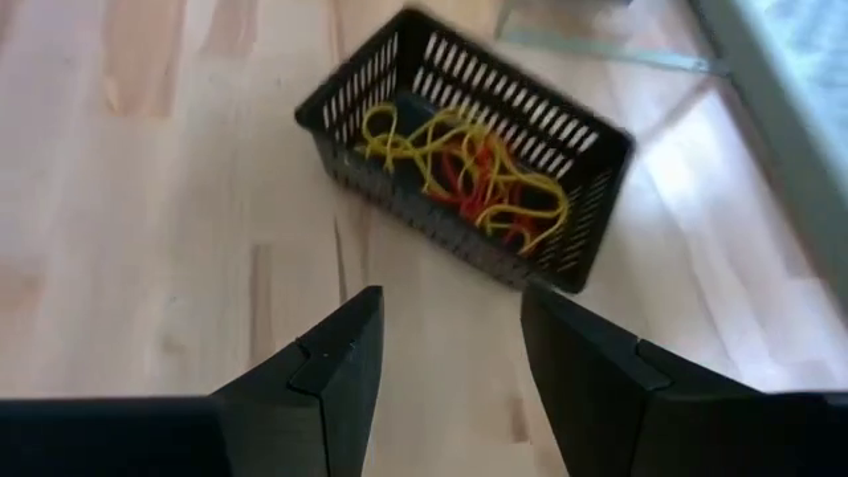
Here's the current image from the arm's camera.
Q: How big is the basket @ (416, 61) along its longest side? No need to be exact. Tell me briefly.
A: The maximum extent of the basket @ (416, 61) is roughly 15 cm.
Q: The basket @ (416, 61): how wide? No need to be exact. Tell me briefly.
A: The real width of the basket @ (416, 61) is roughly 11 cm.
